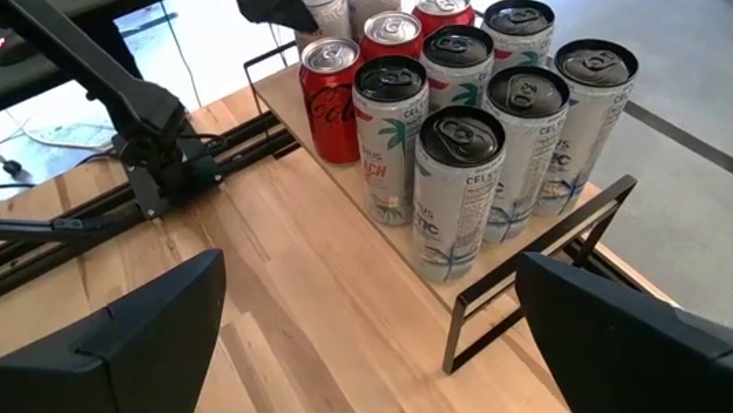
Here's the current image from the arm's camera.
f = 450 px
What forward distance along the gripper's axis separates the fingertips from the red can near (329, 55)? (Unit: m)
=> 0.33 metres
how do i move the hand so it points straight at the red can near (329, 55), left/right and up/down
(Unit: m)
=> Left by 0.02 metres, then up by 0.03 metres
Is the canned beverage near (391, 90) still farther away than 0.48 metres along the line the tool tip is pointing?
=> No
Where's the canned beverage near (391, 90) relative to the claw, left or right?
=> Right
